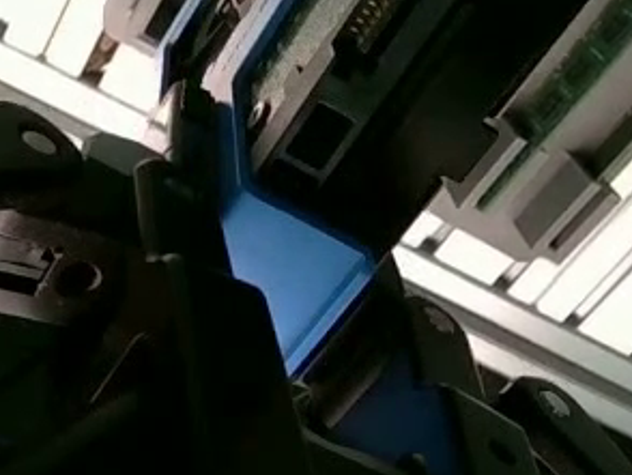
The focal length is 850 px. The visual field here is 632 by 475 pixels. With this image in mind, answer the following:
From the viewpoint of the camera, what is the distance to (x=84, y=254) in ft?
0.346

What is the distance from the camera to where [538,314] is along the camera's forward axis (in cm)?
40.0

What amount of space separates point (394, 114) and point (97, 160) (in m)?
0.043

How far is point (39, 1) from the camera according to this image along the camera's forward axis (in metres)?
0.302

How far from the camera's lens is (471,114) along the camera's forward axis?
122 millimetres

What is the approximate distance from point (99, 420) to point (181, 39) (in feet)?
0.516

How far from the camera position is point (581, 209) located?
0.340 metres

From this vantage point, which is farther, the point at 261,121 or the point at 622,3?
the point at 622,3

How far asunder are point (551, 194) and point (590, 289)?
69mm

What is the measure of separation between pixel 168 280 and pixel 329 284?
42mm

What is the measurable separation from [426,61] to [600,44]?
218 mm

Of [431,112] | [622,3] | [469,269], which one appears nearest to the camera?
[431,112]

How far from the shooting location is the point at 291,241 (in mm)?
126

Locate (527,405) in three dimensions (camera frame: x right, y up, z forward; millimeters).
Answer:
(30, -24, 127)

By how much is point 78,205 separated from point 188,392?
0.041 meters

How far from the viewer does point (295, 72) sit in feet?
0.442

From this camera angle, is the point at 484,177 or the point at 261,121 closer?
the point at 261,121

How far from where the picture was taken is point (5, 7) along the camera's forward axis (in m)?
0.302

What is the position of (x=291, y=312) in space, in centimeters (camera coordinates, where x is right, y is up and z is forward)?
(-0.4, -1.2, 13.2)

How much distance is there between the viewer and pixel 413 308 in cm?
12.9

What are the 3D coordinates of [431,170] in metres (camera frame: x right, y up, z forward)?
(0.016, 0.010, 0.126)

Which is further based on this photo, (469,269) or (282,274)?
(469,269)

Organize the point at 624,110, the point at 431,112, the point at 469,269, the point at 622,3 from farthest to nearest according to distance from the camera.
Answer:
the point at 469,269 > the point at 624,110 > the point at 622,3 > the point at 431,112
